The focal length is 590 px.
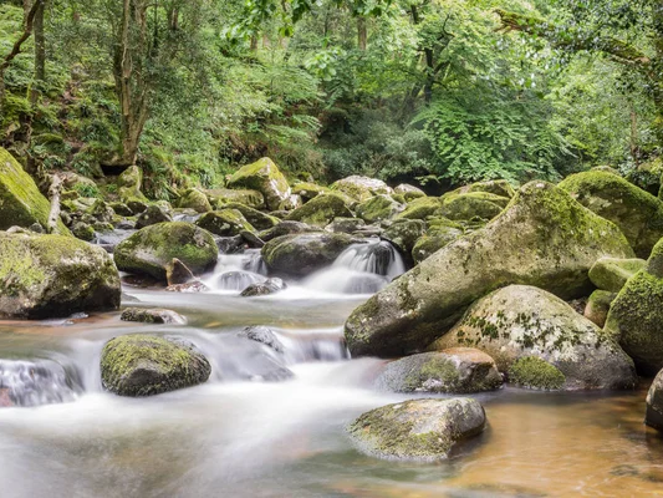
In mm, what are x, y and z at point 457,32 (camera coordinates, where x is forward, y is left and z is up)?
(24061, -5138, 8822)

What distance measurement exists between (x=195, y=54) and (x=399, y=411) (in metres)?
14.0

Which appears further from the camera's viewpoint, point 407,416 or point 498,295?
point 498,295

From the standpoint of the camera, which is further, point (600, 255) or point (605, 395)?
point (600, 255)

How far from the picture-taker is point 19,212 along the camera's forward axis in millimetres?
9109

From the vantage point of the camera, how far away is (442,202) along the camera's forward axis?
1529 cm

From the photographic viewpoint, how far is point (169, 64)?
16137mm

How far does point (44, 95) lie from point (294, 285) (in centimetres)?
1299

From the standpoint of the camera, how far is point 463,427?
13.7ft

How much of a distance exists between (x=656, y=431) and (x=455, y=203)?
968 centimetres

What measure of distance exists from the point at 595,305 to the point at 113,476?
500cm

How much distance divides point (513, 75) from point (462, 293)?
20931 mm

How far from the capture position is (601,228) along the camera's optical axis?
6.88 m

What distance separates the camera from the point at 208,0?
655 inches

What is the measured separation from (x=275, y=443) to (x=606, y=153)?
21317mm

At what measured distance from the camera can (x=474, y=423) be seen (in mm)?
4287

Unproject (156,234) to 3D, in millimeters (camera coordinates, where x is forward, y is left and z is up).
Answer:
(10366, 3072, 251)

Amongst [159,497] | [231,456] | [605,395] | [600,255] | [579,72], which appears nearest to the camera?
[159,497]

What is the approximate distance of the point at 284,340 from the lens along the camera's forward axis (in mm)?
6943

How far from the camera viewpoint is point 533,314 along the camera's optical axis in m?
5.73

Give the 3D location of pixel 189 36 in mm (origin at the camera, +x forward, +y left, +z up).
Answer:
(15975, 3830, 5731)

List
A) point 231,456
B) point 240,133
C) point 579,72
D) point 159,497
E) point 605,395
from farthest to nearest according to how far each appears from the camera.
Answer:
point 240,133, point 579,72, point 605,395, point 231,456, point 159,497

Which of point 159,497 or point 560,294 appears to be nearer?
point 159,497
